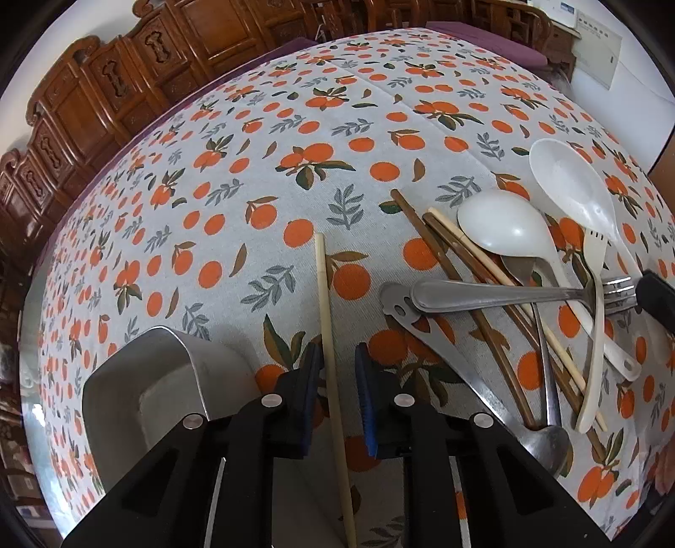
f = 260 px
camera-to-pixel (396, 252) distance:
6in
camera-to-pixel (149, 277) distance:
7in
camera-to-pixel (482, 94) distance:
8in
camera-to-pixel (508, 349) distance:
4in
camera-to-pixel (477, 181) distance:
6in
